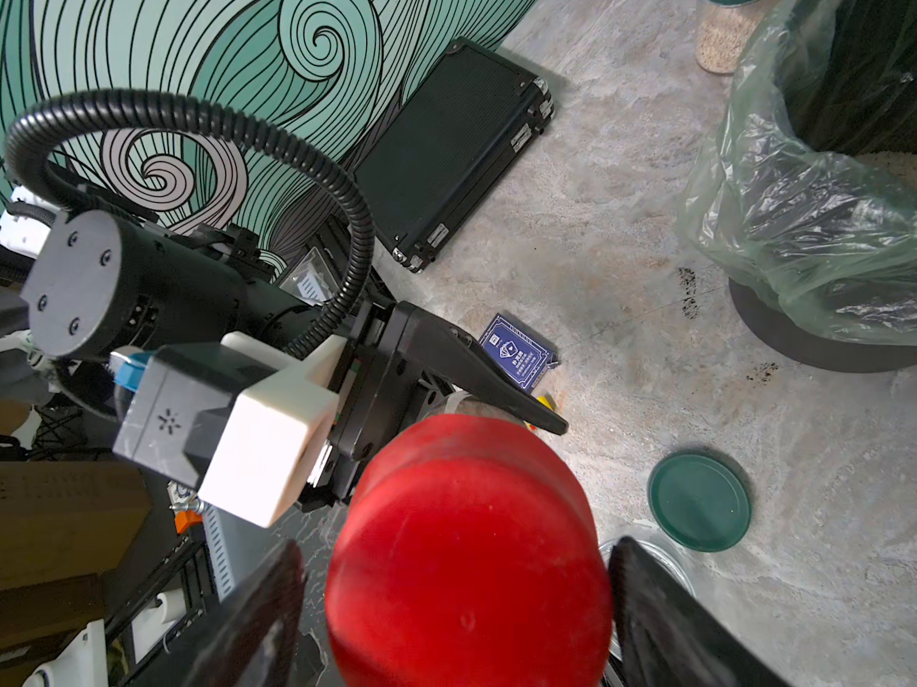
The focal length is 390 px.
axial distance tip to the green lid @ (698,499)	19.9 cm
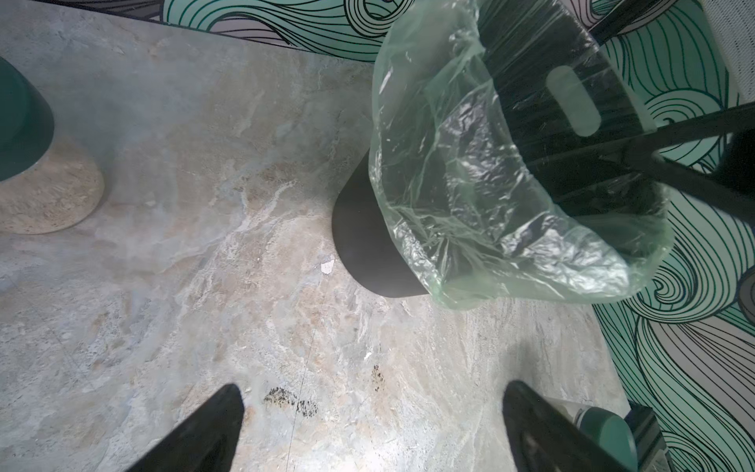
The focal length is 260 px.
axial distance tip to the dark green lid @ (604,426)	12.7 cm
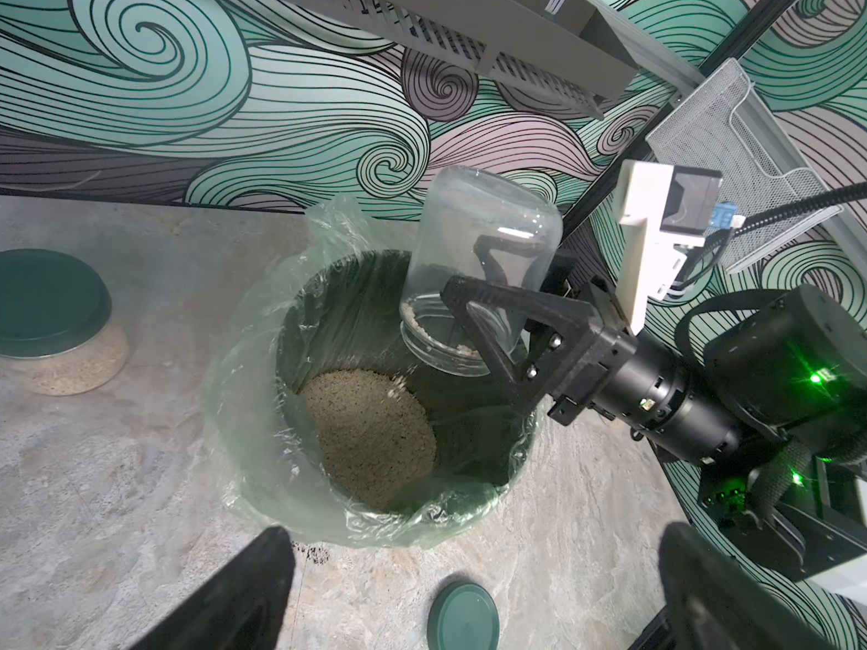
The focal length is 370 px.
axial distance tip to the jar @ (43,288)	21.1 cm
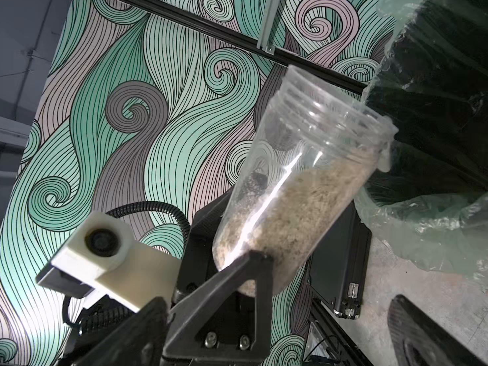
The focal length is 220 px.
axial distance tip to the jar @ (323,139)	3.3 cm
